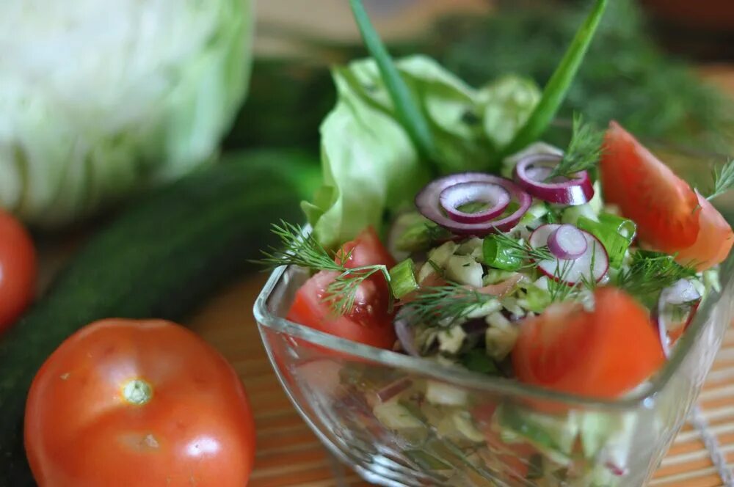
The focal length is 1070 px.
[request] Is the red tomato slice at (x=589, y=346) located more distant from the camera compared to the dill sprig at (x=321, y=261)?
[reply] No.
[request] Depth to point (x=481, y=342), please. Answer in a sentence.
[reply] That's 14.0 inches.
[request] I want to know how far the radish slice at (x=572, y=265) is from the camera. Tell me briefly.
[reply] Close to 14.4 inches.
[request] Could you work out the distance between the radish slice at (x=572, y=265) and the sliced red onion at (x=475, y=229)? Tell me briefly.
[reply] Just about 1.5 inches.
[request] How far is the sliced red onion at (x=475, y=229) from me, looking through this camera? Tell me briefly.
[reply] Estimated at 15.1 inches.
[request] camera to point (x=73, y=98) distance pls
Tell me briefly.
[reply] Estimated at 19.0 inches.
[request] Compute the depth of point (x=0, y=100) in camera coordinates. Tell me briefly.
[reply] Somewhere near 18.3 inches.
[request] If I'm looking through this camera, how far away is point (x=434, y=350)? Tell me briefly.
[reply] Depth: 14.0 inches.
